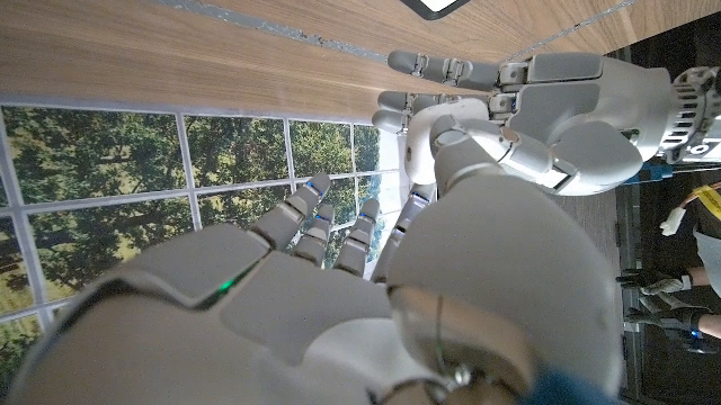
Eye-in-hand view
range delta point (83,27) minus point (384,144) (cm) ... -52.9
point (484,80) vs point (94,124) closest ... point (484,80)
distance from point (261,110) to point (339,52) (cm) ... 24.2
